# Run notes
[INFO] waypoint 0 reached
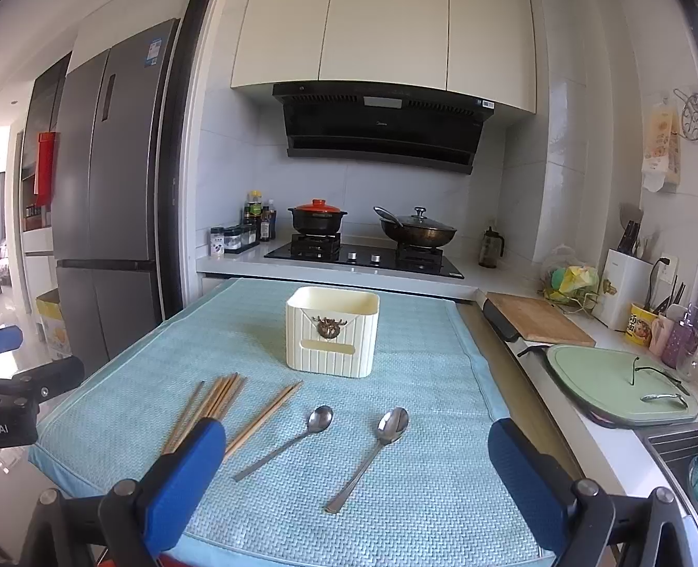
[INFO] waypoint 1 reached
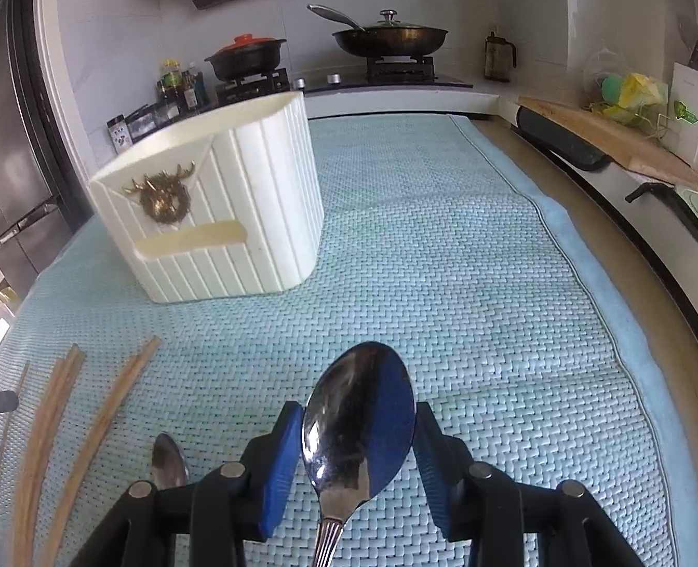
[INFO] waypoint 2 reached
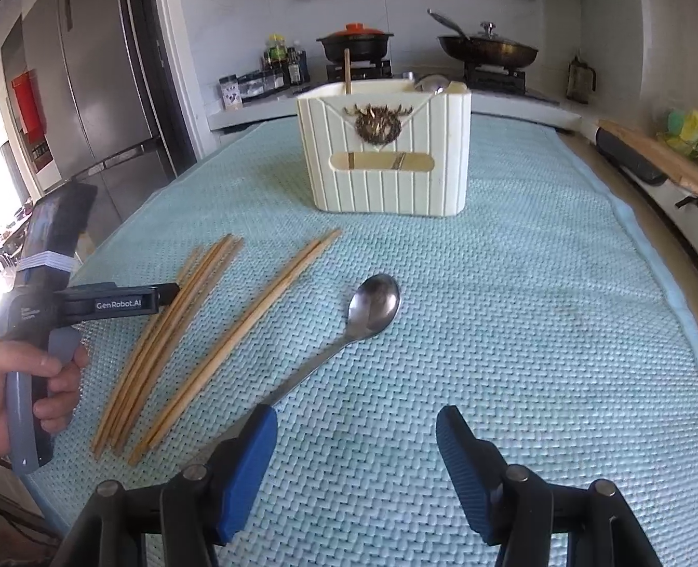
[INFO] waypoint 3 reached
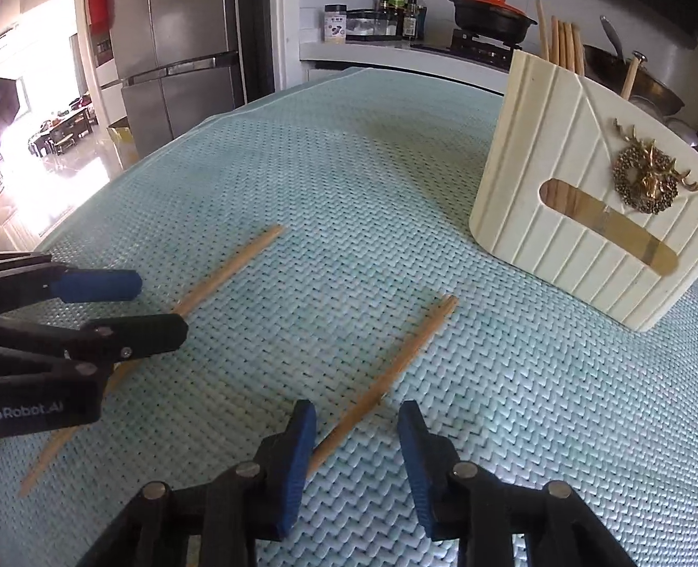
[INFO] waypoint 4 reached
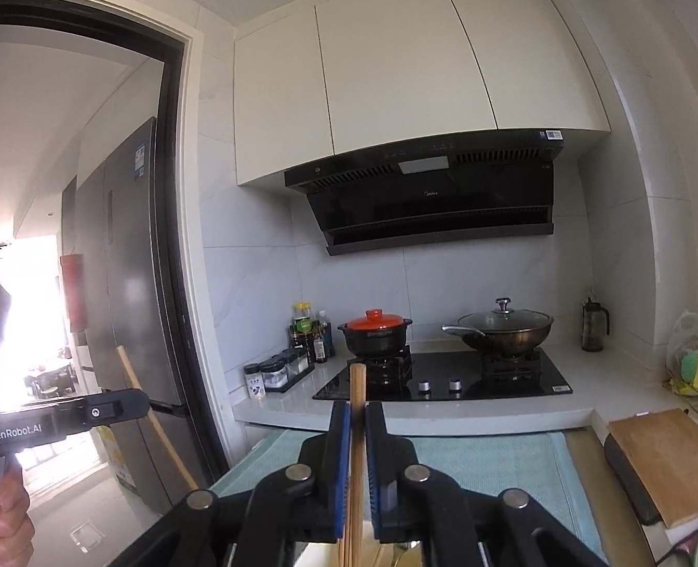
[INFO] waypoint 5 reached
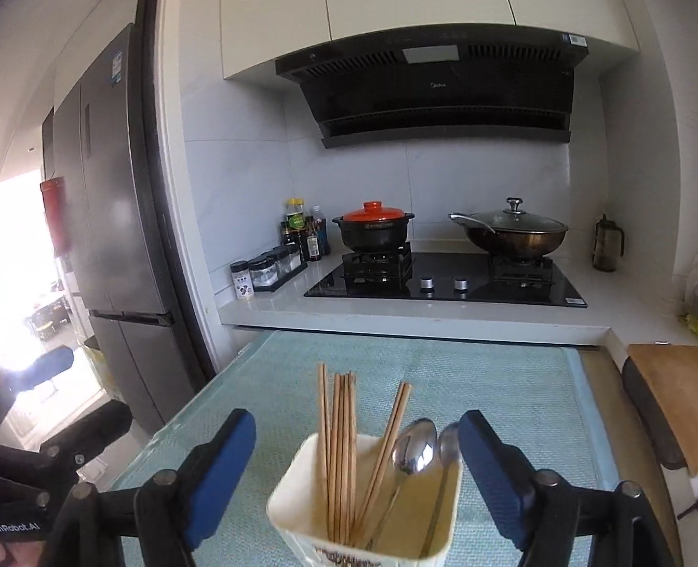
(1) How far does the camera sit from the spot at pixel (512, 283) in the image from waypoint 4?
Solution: 1.126 m
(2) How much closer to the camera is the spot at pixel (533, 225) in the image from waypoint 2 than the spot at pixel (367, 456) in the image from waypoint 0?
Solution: 0.089 m
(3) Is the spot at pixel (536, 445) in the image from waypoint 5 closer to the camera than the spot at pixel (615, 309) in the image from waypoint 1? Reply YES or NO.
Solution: NO
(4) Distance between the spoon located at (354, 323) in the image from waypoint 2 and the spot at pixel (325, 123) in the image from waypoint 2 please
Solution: 0.184 m
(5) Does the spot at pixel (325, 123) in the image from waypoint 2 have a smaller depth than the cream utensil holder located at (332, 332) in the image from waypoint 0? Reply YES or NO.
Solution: YES
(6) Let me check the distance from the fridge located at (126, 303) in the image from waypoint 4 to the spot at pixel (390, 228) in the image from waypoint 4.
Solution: 1.046 m
